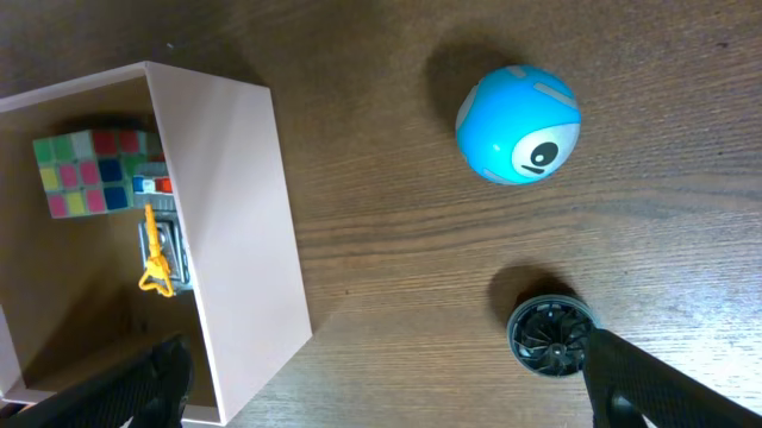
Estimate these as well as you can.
<question>When handing tools across in bottom-to-top image order, which of the pastel puzzle cube near x=91, y=159 or the yellow toy passes over last?</question>
<answer>The pastel puzzle cube</answer>
<question>Laying a cloth over one half of the frame, left or right, which half leaves the yellow toy uncovered?</question>
<answer>Right</answer>
<question>Which half of the photo should I crop off to keep the yellow toy, left or right?</question>
<answer>Right</answer>
<question>Scanning this photo from top to bottom, which do you reach first, the yellow toy or the pastel puzzle cube near x=91, y=159?</question>
<answer>The pastel puzzle cube</answer>
